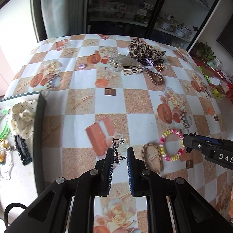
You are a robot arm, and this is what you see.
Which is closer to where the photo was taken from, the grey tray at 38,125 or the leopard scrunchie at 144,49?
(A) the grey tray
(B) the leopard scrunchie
A
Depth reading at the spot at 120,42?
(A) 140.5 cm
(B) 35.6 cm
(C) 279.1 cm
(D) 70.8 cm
B
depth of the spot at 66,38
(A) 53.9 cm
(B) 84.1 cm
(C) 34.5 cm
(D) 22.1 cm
C
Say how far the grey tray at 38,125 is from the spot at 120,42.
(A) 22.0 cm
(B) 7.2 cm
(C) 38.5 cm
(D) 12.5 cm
C
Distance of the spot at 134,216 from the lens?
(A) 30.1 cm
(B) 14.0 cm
B
